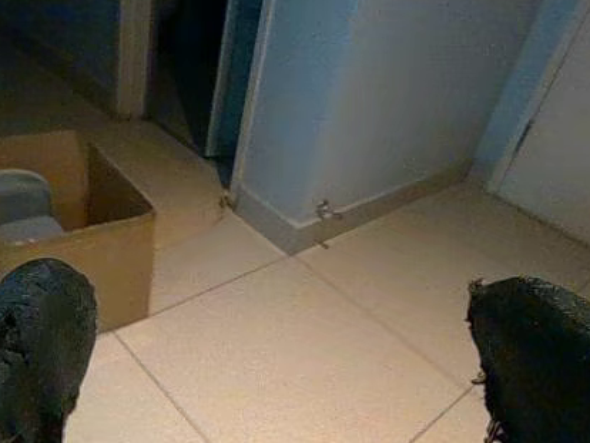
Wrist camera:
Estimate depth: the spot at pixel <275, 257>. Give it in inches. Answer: 53.6 inches
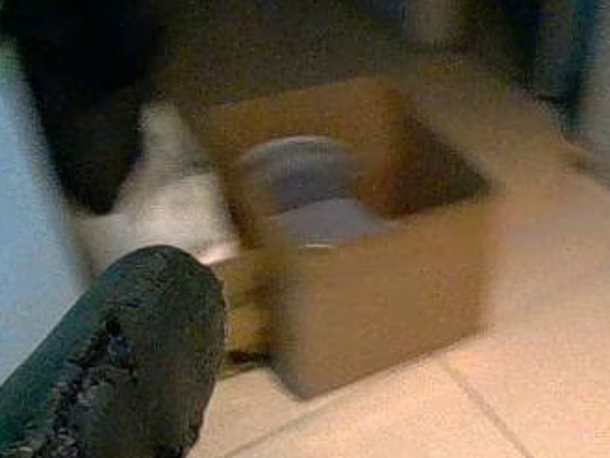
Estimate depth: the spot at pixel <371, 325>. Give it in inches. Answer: 37.8 inches
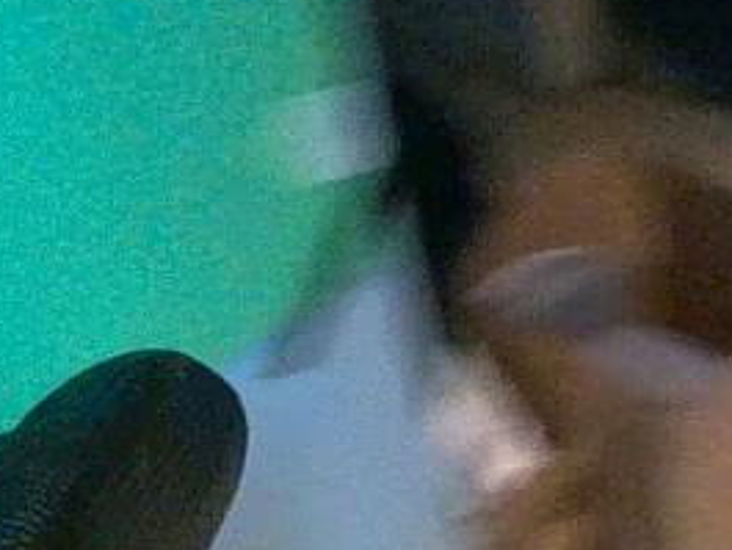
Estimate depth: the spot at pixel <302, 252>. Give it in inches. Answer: 21.2 inches
